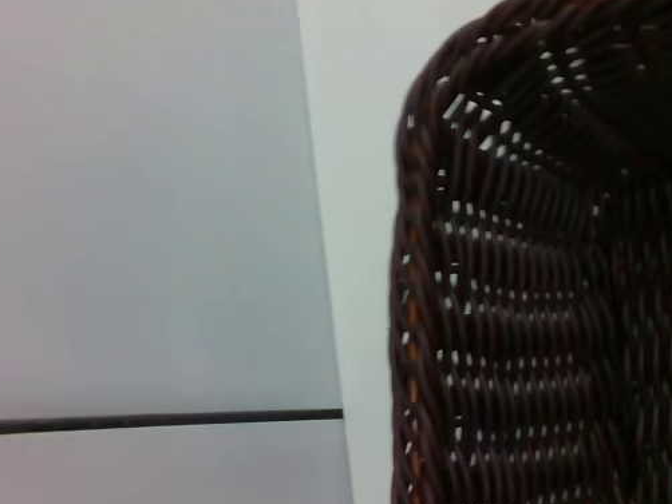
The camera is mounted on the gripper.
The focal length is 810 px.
Input: Estimate depth: the point at x=382, y=3. I need it in centimetres.
Output: 41.1 cm.
Input: The point at x=55, y=497 or the point at x=386, y=11: which one is nearer the camera?
Output: The point at x=55, y=497.
Input: Guess how far the point at x=51, y=134 is from the lens. I need it in centimetres.
Output: 29.7 cm.
Input: From this vantage point, how far off is the point at x=80, y=461 (centimetres)?
Output: 27.8 cm.
Input: Please tell me the depth of the point at x=70, y=205 as seen from the camera. I need it in centimetres.
Output: 29.8 cm.
Input: what depth is the point at x=28, y=87 at
I need it in centimetres.
Output: 29.5 cm.
